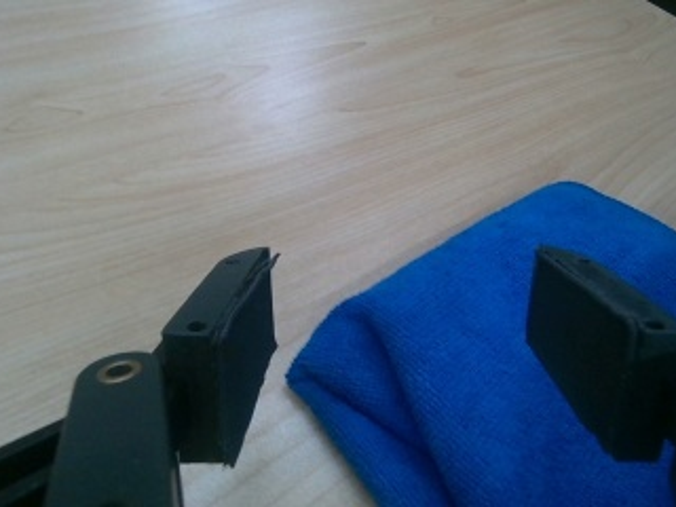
- What's the depth of the surface at [58, 172] in this frame? Measure in millimeters. Number only.
= 196
- What's the depth of the surface at [628, 425] in this frame? Measure in millimeters. Number only.
= 68
- What's the depth of the surface at [539, 60] in this frame? Measure in millimeters. Number only.
= 317
- What's the depth of the surface at [298, 153] in this frame? Measure in millimeters. Number only.
= 224
